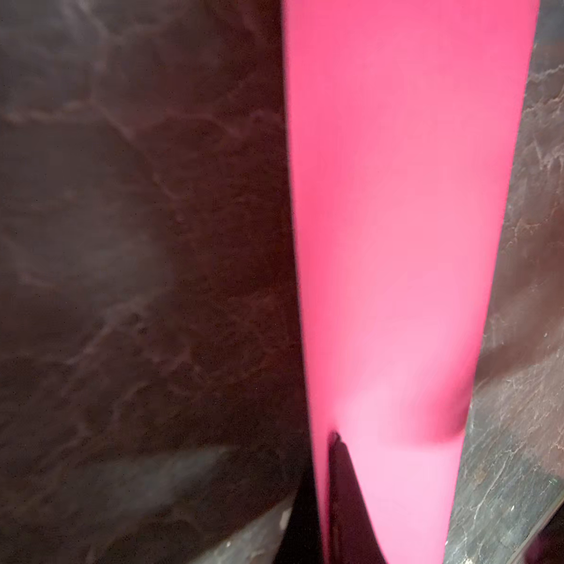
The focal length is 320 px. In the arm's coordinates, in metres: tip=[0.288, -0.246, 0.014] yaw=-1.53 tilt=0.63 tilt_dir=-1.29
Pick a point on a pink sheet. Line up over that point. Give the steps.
Pink sheet: at (405, 75)
Spot straight below the gripper: (323, 451)
Gap right in the picture ≈ 0.021 m
Gap up in the picture ≈ 0.097 m
Picture right, in the arm's axes = (cos(yaw), sin(yaw)) = (cos(-1.53), sin(-1.53)) = (0.041, -0.999)
Picture up, in the arm's axes = (-sin(yaw), cos(yaw)) = (0.999, 0.041)
Move = gap right × picture right + gap up × picture up = 0.021 × (0.041, -0.999) + 0.097 × (0.999, 0.041) = (0.098, -0.017) m
Goal = tip + move = (0.288, -0.246) + (0.098, -0.017) = (0.386, -0.263) m
Length of the move = √(0.098² + (-0.017)²) = 0.099 m
Lined up already (within 0.02 m)? 0.099 ≥ 0.02, so no
